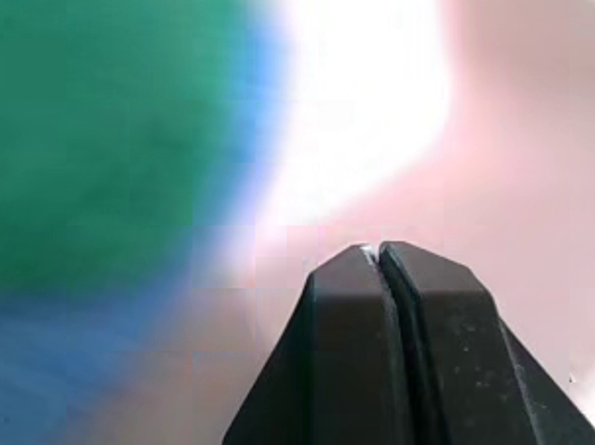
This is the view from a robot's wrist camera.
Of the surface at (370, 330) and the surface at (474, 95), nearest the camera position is the surface at (370, 330).
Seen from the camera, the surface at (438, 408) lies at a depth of 63 mm.
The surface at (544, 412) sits 66 mm from the camera.
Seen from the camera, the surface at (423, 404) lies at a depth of 65 mm.
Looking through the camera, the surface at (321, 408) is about 64 mm away.
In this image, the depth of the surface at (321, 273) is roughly 83 mm.
